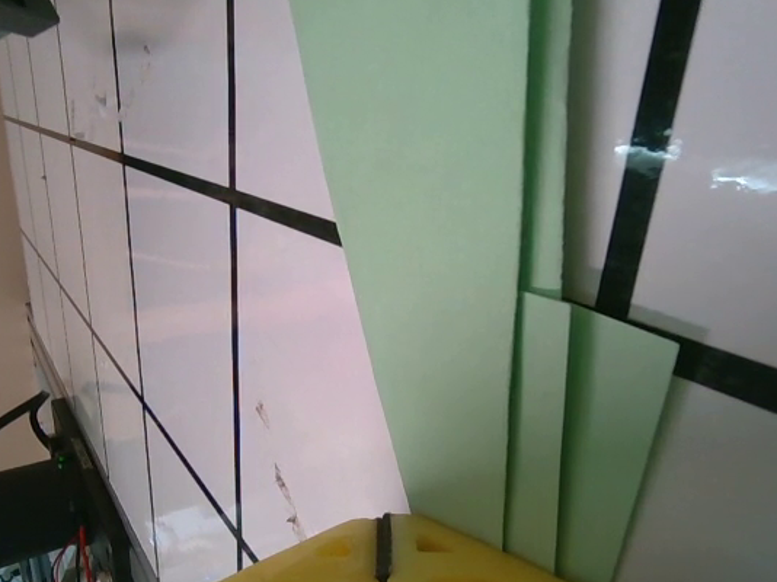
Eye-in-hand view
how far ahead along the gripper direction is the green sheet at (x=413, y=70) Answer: 14 millimeters
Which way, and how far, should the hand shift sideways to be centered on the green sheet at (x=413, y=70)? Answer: 3 millimeters right
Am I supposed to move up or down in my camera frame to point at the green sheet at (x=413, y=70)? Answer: up
